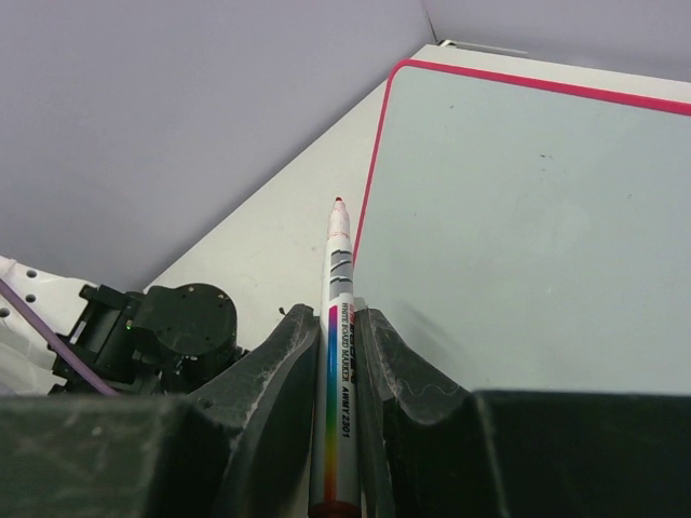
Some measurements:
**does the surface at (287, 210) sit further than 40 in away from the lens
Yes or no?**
No

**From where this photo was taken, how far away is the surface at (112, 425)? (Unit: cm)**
3.1 cm

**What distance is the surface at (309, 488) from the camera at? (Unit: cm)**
9.4 cm

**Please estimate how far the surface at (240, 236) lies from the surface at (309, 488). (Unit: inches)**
27.4 in

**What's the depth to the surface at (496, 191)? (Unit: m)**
0.344 m

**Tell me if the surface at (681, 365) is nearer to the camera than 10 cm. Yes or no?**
No

